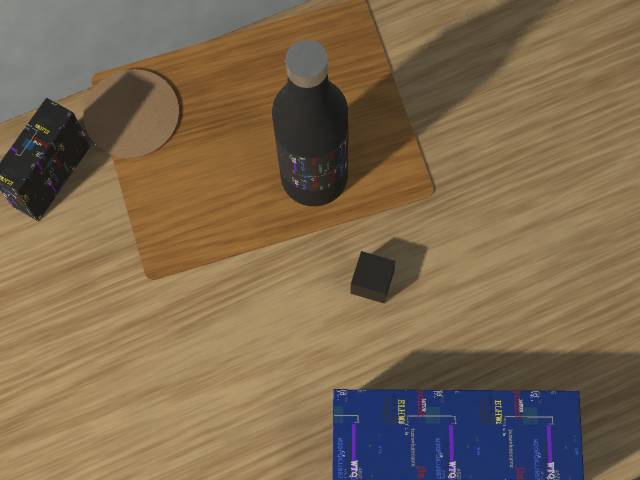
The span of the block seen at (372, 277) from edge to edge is 3.1 cm.
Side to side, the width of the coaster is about 8.6 cm.
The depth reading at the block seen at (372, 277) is 108.1 cm.
